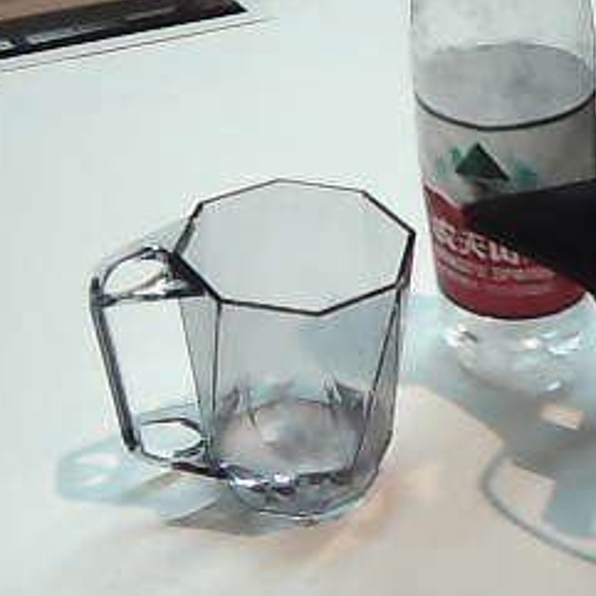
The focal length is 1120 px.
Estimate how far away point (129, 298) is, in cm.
35.9
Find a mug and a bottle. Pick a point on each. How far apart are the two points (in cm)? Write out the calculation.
Mug: pixel (288, 335), depth ≈ 34.8 cm
Bottle: pixel (503, 110), depth ≈ 37.9 cm
Offset across the image ≈ 10.3 cm
Depth offset = 37.9 - 34.8 = 3.1 cm
Distance = sqrt(offset across the image^2 + depth offset^2) = sqrt(10.3^2 + 3.1^2) = 10.8 cm
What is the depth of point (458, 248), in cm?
42.5
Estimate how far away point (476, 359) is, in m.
0.464
